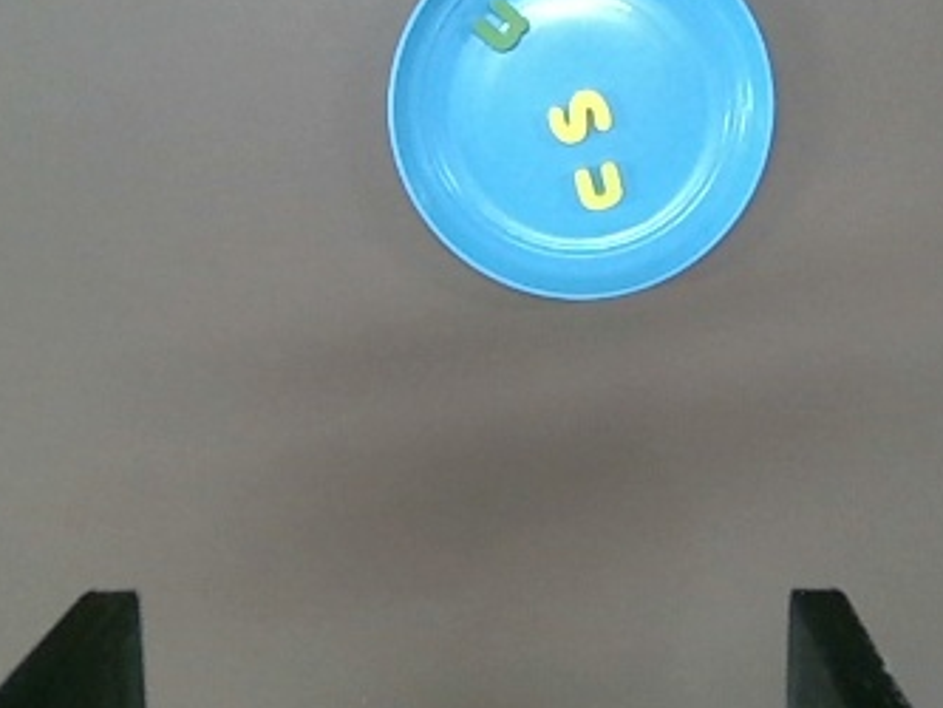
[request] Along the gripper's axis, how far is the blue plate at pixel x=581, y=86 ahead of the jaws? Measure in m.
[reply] Around 0.423 meters
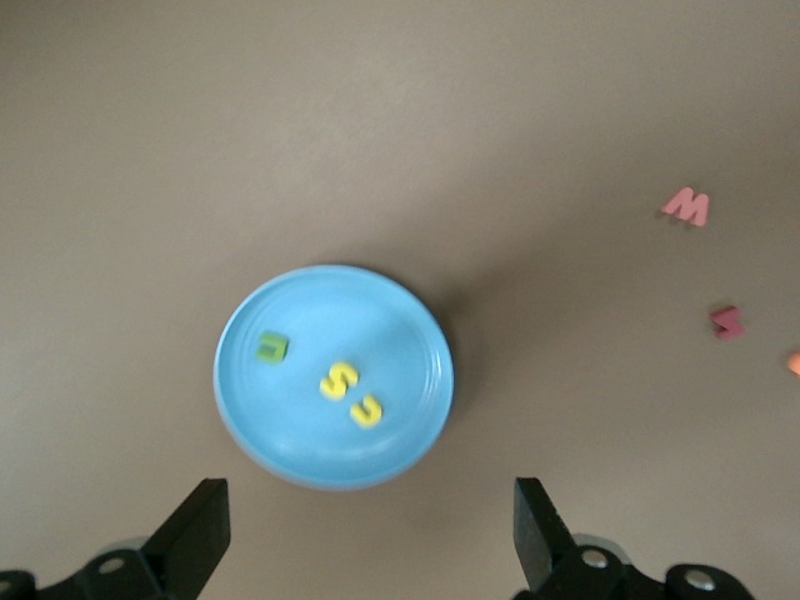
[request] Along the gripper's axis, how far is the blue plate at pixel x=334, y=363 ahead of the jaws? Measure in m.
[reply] Around 0.251 meters
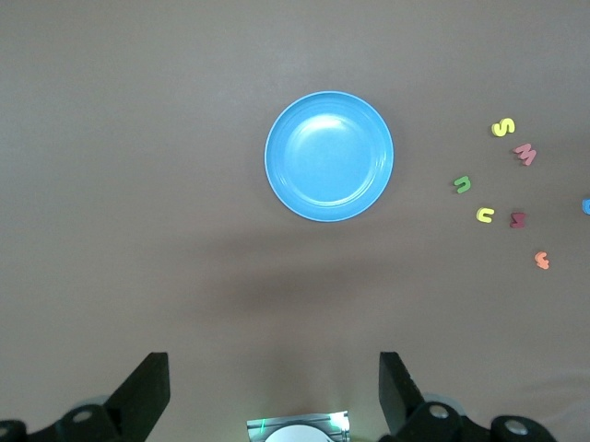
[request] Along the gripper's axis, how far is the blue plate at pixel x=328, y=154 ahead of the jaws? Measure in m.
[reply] Around 0.411 meters
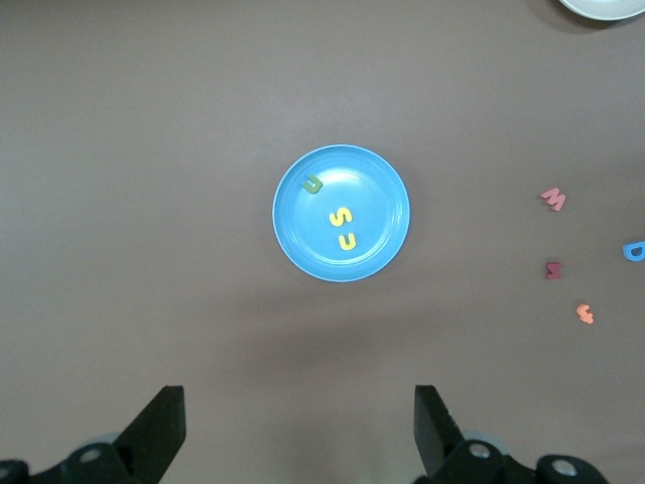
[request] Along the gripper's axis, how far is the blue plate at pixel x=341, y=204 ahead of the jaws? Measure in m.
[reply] Around 0.422 meters
